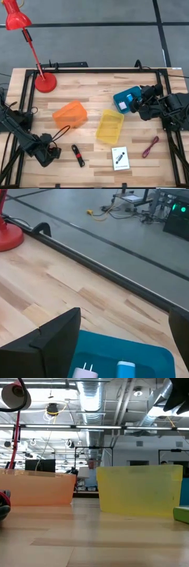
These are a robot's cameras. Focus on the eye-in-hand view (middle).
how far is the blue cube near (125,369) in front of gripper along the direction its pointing Something like 0.130 meters.
